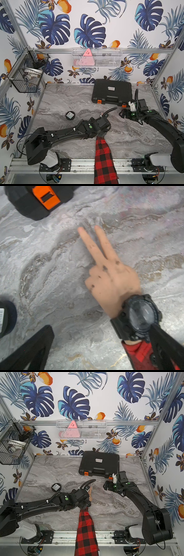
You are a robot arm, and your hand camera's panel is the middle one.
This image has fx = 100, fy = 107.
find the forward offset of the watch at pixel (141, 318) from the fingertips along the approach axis 0.030 m more.
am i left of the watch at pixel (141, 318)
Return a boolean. true
